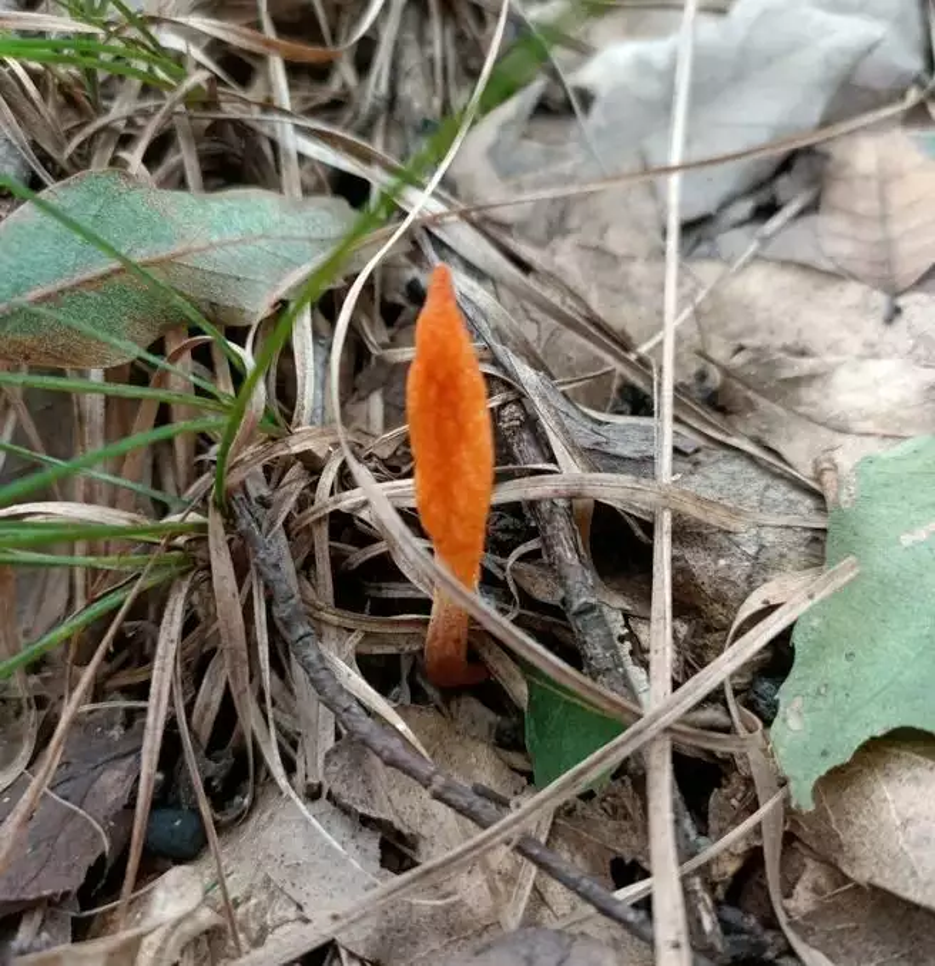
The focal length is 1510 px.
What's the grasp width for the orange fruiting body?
About 0.7cm, judging by the image.

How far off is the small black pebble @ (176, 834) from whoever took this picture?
It's roughly 15.3cm from the lens.

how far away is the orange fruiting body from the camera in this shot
Looks like 13.2cm.

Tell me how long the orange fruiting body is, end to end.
That's around 3.6cm.

